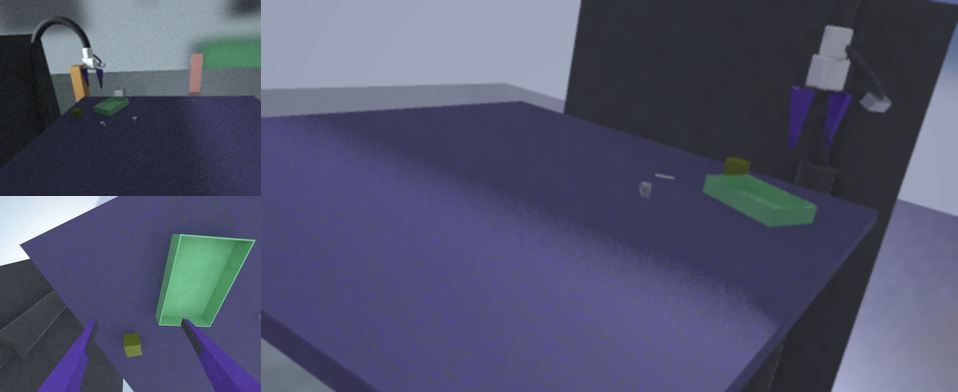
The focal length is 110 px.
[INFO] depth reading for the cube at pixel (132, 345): 10.7 in.
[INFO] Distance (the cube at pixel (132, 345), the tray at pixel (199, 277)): 8.4 in.
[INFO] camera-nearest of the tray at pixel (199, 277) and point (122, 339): The tray at pixel (199, 277).
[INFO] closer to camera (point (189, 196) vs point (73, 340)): Point (189, 196).
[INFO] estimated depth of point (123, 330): 11.8 in.
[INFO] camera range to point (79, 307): 10.4 in.
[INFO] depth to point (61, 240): 7.8 in.
